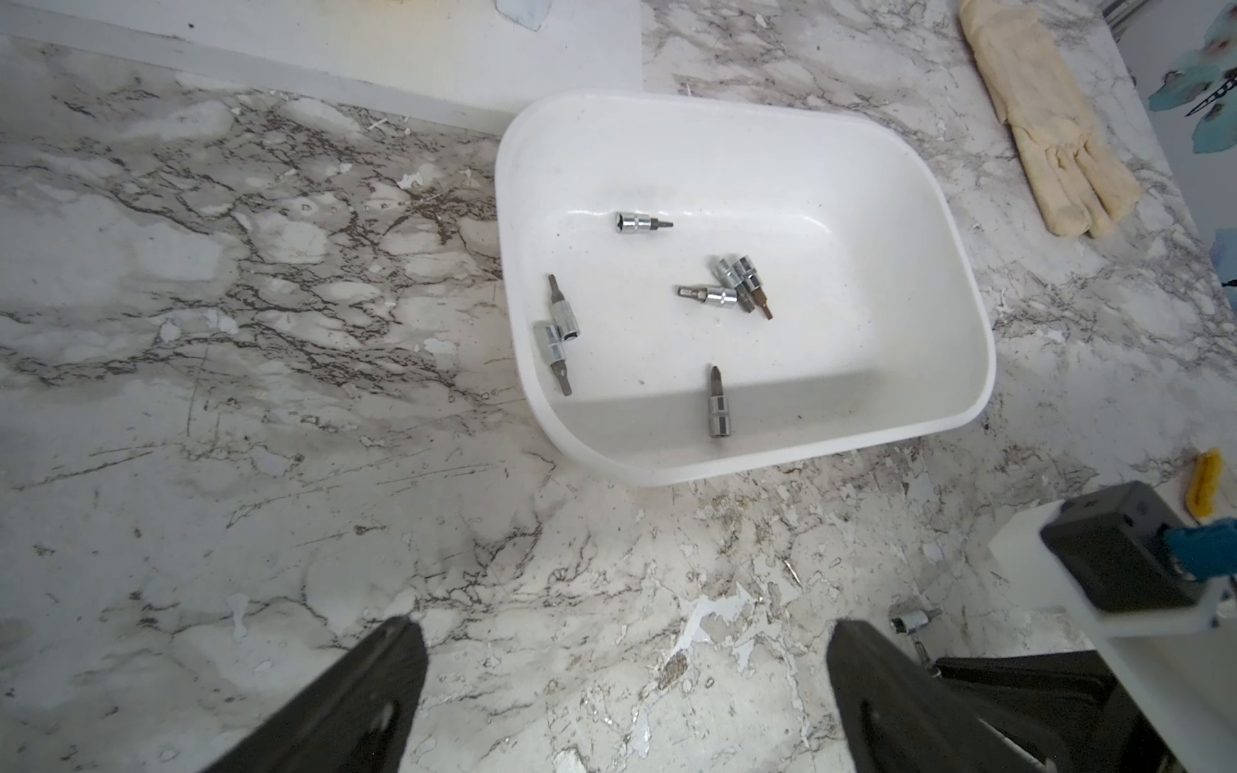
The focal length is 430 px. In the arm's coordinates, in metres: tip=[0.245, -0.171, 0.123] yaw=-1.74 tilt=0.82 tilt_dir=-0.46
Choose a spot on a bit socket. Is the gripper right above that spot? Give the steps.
Bit socket: at (629, 221)
Where the gripper would land: (550, 589)
Error right in the image ~ 0.033 m
Error up in the image ~ 0.181 m
Image right, in the arm's axes = (cos(yaw), sin(yaw)) = (cos(-1.74), sin(-1.74)) = (-0.168, -0.986)
Image up, in the arm's axes = (-sin(yaw), cos(yaw)) = (0.986, -0.168)
Move = error right * image right + error up * image up = 0.033 * (-0.168, -0.986) + 0.181 * (0.986, -0.168) = (0.173, -0.063) m
Goal = tip + move = (0.245, -0.171) + (0.173, -0.063) = (0.418, -0.234) m
Distance to move = sqrt(0.173**2 + (-0.063)**2) = 0.184 m
Lined up (within 0.02 m)? 0.184 >= 0.02, so no
